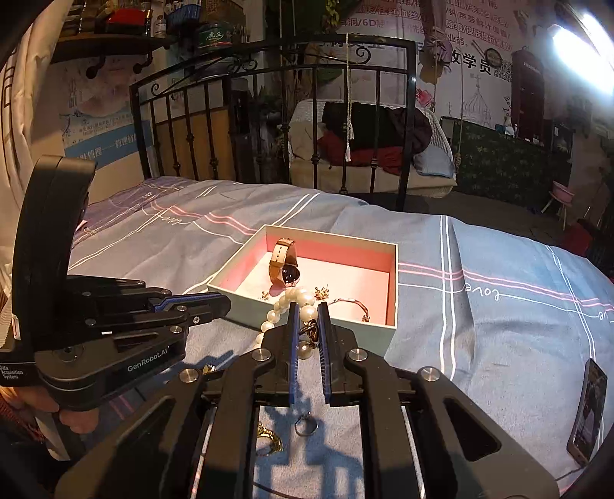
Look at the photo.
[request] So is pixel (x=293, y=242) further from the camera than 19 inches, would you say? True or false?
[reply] False.
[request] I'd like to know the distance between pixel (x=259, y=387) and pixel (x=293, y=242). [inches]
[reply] 9.7
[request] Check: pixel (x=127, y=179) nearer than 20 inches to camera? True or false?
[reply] False.
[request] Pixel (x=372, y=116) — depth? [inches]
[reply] 55.3
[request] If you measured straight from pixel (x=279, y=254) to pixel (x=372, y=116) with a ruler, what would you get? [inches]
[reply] 60.0
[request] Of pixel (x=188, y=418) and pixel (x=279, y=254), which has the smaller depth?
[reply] pixel (x=188, y=418)
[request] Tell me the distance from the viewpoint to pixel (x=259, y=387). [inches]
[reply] 2.6
